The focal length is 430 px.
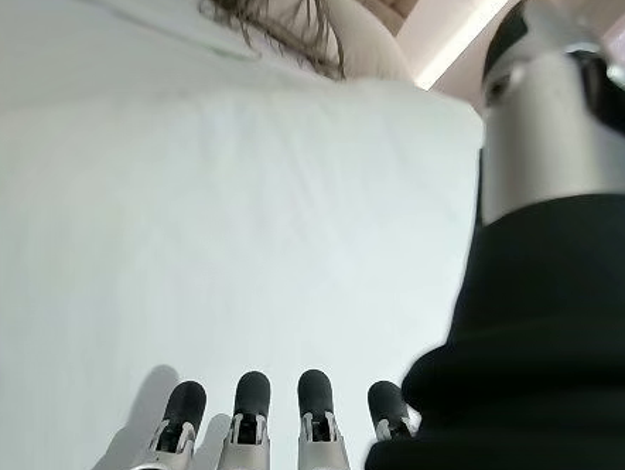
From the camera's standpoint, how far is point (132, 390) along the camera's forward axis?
0.697 feet

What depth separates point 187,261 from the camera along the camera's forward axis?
11.07 inches

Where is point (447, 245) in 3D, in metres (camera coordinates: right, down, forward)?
(0.145, 0.014, 0.482)

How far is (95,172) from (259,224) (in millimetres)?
123

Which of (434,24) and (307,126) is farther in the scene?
(434,24)

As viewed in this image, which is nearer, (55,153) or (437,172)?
(55,153)

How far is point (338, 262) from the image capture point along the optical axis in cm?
36.4

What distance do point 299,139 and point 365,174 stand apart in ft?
0.282

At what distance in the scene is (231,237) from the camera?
31.6 centimetres

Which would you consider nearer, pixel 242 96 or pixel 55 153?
pixel 55 153

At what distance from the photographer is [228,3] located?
104.0 centimetres

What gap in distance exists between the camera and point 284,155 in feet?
1.427

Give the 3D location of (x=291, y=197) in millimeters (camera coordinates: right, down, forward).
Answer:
(-18, -32, 392)

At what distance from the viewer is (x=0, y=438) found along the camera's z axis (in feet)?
0.602

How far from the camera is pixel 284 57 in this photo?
3.665 feet

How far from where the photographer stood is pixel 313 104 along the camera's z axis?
1.856ft

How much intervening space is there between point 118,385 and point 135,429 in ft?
0.080

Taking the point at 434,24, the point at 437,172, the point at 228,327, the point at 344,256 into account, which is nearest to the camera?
the point at 228,327

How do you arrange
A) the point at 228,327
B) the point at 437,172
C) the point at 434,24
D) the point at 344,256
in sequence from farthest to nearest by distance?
the point at 434,24 → the point at 437,172 → the point at 344,256 → the point at 228,327

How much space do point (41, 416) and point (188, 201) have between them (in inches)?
6.81

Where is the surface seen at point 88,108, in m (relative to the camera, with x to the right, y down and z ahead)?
(-0.174, -0.097, 0.338)

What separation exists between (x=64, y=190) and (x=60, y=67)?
26.9cm

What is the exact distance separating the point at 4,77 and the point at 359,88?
0.479 metres
